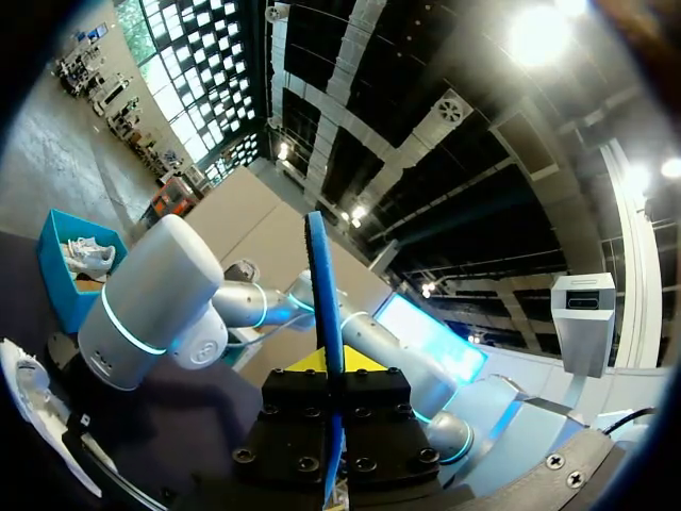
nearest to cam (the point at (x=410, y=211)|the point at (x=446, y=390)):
point at (x=446, y=390)
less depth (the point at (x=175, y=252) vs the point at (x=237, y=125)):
point at (x=175, y=252)
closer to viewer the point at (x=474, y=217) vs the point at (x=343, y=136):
point at (x=474, y=217)
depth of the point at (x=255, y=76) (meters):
5.52
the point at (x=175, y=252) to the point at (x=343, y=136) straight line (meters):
7.26
